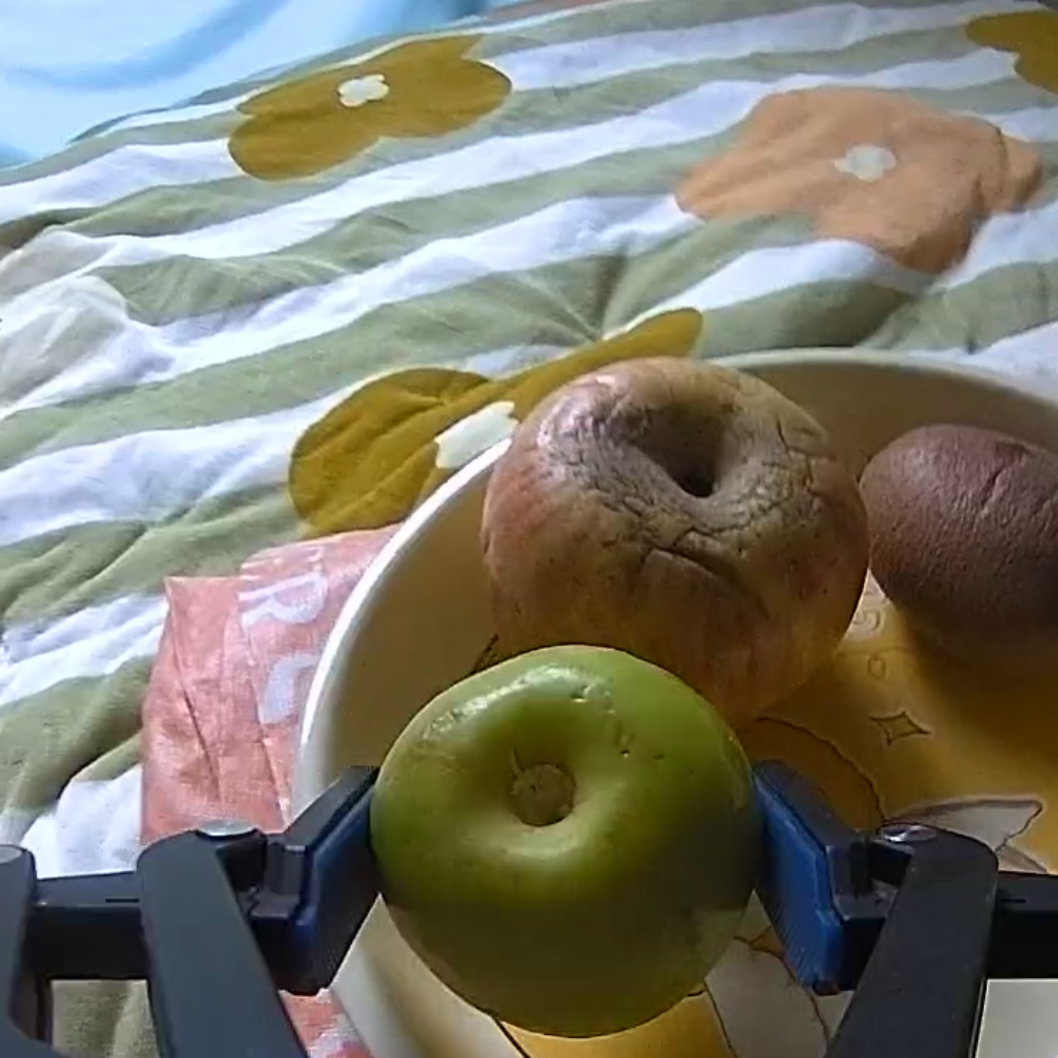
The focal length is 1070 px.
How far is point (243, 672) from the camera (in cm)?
23.2
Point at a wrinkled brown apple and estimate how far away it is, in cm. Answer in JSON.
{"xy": [676, 546], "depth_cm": 16.8}
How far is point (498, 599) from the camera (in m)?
0.18
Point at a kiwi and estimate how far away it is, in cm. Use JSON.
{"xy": [995, 546], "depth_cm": 19.2}
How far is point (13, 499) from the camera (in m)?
0.61
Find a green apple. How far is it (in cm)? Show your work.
Location: (568, 831)
Edge pixels: (384, 882), (754, 805)
Apparent size = sqrt((754 - 384)^2 + (882 - 805)^2) = 378 px
Physical size ≈ 4.5 cm
Distance from the camera = focal length * physical size / apparent size = 1070 * 4.5 / 378 = 12.7 cm
